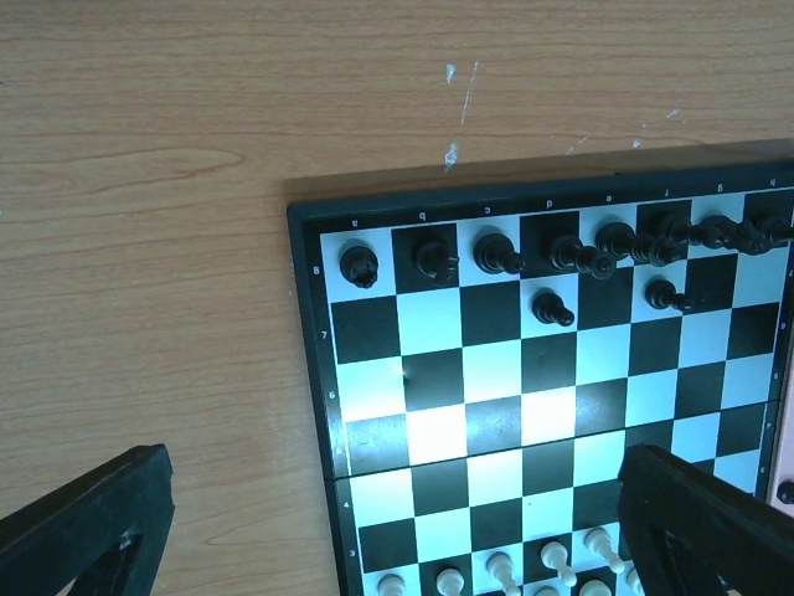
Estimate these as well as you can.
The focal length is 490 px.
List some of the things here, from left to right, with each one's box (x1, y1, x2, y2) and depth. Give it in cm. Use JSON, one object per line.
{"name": "chessboard", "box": [288, 161, 794, 596], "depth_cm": 25.1}
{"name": "black chess piece", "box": [340, 246, 378, 289], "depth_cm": 21.3}
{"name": "black chess piece", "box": [414, 238, 459, 287], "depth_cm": 22.1}
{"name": "black chess piece", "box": [474, 233, 525, 274], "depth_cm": 22.5}
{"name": "white chess piece", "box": [486, 553, 521, 596], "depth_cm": 27.9}
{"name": "black chess piece", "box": [531, 292, 574, 327], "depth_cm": 24.1}
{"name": "white chess piece", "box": [541, 541, 577, 587], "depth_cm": 28.3}
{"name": "black chess piece", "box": [548, 235, 617, 279], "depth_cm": 23.0}
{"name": "white chess piece", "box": [584, 528, 625, 574], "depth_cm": 28.8}
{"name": "black chess piece", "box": [645, 279, 695, 313], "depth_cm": 25.3}
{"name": "black chess piece", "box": [655, 212, 726, 247], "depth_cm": 24.0}
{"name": "black chess piece", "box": [756, 216, 794, 243], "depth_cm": 25.0}

